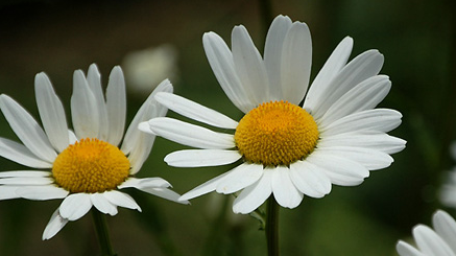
Question: Guess how far the daisy in shade located at (284, 120) is from the lens. I need it in inches. Leave out the unit.
Answer: 10.0

Question: Quick one: depth of the white petal located at (136, 134)? I need it in inches. Leave out the unit.
Answer: 10.3

Question: Would you say the spot at pixel (346, 85) sits under 20 inches away from the camera? Yes or no?
Answer: yes

Question: Report the depth value at the yellow pollen disc located at (277, 134). I need it in inches. Leave out the unit.
Answer: 9.9

Question: What's the depth of the spot at pixel (226, 60) in this frame? I need it in inches. Leave out the unit.
Answer: 10.3

Question: Estimate how far from the lens the spot at pixel (283, 61) is. I need it in inches. Leave out the unit.
Answer: 10.3

